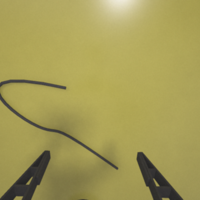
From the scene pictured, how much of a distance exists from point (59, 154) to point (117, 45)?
0.25 meters

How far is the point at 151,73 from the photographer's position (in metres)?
0.25

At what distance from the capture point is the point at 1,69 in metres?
0.23

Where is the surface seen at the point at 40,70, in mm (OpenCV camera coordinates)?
(-103, -51, 238)

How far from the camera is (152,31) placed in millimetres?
225

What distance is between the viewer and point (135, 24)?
221mm

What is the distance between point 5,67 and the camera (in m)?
0.23

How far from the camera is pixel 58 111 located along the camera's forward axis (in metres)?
0.26

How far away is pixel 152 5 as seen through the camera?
0.701ft

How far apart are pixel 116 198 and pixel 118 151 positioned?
0.460ft

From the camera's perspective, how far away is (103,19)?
0.712 feet

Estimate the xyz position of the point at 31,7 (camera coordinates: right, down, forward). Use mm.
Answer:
(-104, -139, 208)

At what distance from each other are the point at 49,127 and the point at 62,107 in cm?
5.3

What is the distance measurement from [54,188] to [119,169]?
0.529 feet

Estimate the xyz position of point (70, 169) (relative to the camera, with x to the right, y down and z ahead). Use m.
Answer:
(-0.066, 0.156, 0.309)

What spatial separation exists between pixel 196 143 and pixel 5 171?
1.378 ft

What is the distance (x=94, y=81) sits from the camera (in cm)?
24.8
